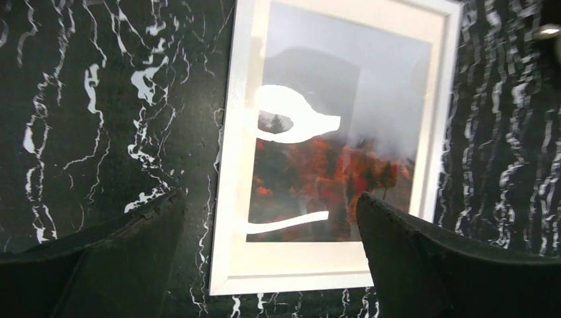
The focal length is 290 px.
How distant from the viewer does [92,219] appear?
0.32 metres

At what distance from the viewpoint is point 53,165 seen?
30.4 centimetres

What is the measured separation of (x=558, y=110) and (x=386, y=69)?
39.4 cm

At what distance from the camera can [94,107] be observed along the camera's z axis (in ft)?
1.02

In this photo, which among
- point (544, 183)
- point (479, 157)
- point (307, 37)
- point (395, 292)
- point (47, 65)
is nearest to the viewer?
point (395, 292)

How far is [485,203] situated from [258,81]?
0.45m

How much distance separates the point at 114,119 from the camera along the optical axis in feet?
1.04

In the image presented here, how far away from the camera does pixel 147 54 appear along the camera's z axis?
321mm

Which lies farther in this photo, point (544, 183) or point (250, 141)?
point (544, 183)

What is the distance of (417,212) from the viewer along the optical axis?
1.488 feet

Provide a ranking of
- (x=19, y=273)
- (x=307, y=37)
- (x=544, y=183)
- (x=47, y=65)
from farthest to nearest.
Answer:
(x=544, y=183) > (x=307, y=37) > (x=47, y=65) > (x=19, y=273)

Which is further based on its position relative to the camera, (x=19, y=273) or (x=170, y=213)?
(x=170, y=213)

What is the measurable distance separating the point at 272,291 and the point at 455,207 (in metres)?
0.34

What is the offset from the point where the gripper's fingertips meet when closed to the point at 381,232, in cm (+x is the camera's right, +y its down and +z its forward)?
(4.5, 1.1, -3.4)

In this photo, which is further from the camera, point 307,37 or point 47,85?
point 307,37

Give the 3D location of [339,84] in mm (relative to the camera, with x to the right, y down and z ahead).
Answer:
(89, -107, 394)

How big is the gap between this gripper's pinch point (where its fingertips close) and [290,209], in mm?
246

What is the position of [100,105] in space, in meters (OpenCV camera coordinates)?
(-0.193, -0.062, 0.312)

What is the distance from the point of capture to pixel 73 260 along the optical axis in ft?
0.22

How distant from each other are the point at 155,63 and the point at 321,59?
20.8 cm

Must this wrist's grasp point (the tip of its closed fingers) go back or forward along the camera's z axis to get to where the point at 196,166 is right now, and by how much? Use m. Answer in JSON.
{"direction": "forward", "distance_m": 0.199}

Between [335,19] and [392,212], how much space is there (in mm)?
348

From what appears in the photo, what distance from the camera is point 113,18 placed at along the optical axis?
0.31 metres

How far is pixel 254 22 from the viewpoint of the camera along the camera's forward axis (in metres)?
0.35

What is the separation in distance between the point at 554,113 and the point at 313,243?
0.53 metres

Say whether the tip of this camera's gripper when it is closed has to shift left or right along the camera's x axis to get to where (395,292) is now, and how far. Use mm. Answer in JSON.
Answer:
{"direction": "right", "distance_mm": 46}

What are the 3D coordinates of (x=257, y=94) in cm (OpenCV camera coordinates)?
(-2.3, -8.5, 36.1)
